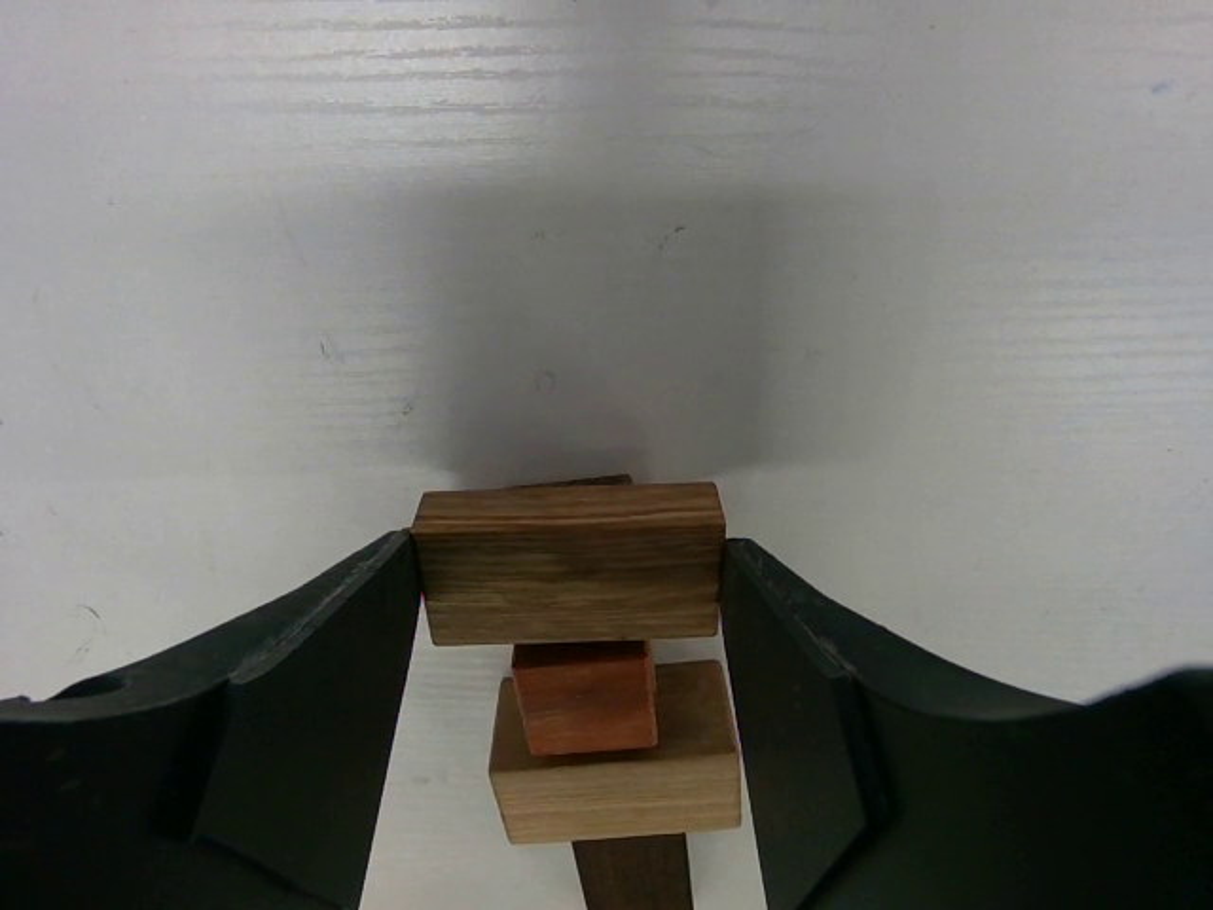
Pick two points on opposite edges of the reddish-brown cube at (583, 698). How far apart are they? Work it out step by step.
Physical size ≈ 2.9 cm
Opposite edges: (517, 701), (653, 695)
Size in pixels = √((653 − 517)² + (701 − 695)²) = 136 px
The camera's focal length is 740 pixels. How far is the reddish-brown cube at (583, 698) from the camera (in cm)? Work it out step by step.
Distance = focal length × physical size ÷ size in pixels = 740 × 2.9 ÷ 136 = 15.8 cm
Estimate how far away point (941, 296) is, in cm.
14.5
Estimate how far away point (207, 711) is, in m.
0.07
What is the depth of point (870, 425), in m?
0.16
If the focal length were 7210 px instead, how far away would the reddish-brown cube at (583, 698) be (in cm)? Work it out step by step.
Distance = focal length × physical size ÷ size in pixels = 7210 × 2.9 ÷ 136 = 153.7 cm
